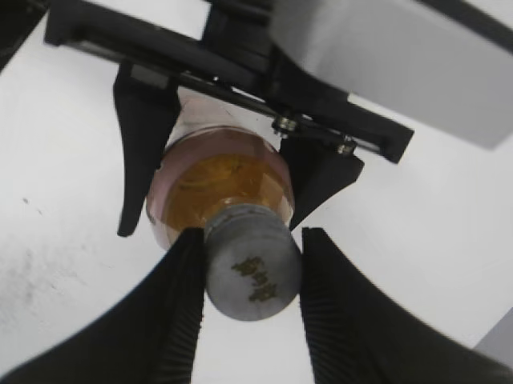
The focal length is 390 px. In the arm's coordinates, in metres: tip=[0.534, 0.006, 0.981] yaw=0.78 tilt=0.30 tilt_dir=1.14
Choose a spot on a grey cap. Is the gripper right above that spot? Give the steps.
Grey cap: pixel (252, 272)
Spot straight below the gripper: (254, 259)
Error right in the picture ≈ -0.006 m
Error up in the picture ≈ 0.006 m (measured in the arm's xy plane; from this camera angle, the point appears below the landing spot)
Picture right, in the arm's axes = (cos(yaw), sin(yaw)) = (cos(0.78), sin(0.78)) = (0.711, 0.703)
Picture up, in the arm's axes = (-sin(yaw), cos(yaw)) = (-0.703, 0.711)
Move = error right · picture right + error up · picture up = -0.006 · (0.711, 0.703) + 0.006 · (-0.703, 0.711) = (-0.008, 0.000) m
New position = tip + move = (0.534, 0.006) + (-0.008, 0.000) = (0.526, 0.006) m
Distance to move = √((-0.008)² + 0.000²) = 0.008 m
Lined up (within 0.02 m)? 0.008 < 0.02, so yes
